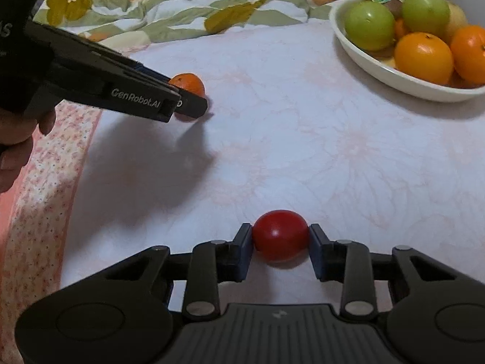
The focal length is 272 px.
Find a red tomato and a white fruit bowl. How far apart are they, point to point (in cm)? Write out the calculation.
Red tomato: pixel (279, 235), depth ≈ 13.9 cm
White fruit bowl: pixel (413, 83), depth ≈ 19.7 cm
Gap in the image plane ≈ 15.2 cm
Depth gap = 19.7 − 13.9 = 5.8 cm
Straight-line distance = √(gap in the image plane² + depth gap²) = √(15.2² + 5.8²) = 16.3 cm
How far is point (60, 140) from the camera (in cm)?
23.4
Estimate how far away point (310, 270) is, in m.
0.16
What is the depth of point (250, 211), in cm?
18.3
